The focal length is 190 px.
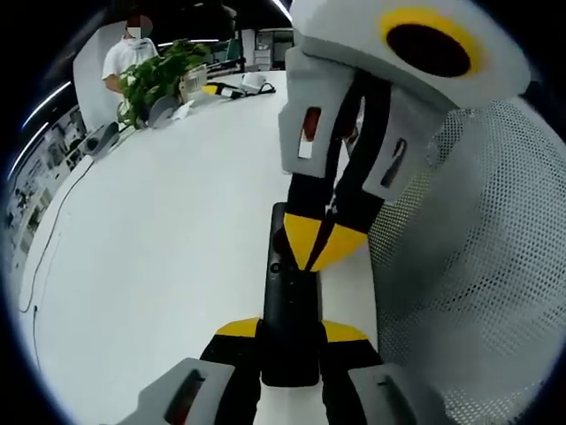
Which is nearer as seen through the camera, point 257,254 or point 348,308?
point 348,308

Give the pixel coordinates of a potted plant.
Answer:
(155, 76)

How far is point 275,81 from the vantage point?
0.661 meters

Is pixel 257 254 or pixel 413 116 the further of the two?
pixel 257 254

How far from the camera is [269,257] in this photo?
14.1 cm

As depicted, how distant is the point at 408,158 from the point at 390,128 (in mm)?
18

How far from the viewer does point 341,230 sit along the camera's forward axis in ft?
0.334

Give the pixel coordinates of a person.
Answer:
(124, 57)

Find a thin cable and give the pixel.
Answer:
(52, 231)

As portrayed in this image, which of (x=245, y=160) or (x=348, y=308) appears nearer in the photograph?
(x=348, y=308)

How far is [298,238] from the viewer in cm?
10.8

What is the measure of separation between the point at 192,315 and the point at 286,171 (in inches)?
5.01

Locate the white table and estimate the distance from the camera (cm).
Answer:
[160, 266], 14.4 cm

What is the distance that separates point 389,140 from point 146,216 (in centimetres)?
25.3

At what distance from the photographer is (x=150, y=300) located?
0.123m

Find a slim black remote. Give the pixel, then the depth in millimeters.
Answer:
[287, 305], 122 millimeters

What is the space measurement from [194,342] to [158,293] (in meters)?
0.056

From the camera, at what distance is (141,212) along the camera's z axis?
18.3 centimetres

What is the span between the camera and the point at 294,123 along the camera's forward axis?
0.075 metres

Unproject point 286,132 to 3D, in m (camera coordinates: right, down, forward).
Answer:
(-0.003, -0.044, 0.078)

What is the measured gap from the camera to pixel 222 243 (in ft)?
0.530

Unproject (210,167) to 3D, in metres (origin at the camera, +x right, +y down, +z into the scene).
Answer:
(-0.114, -0.084, 0.232)
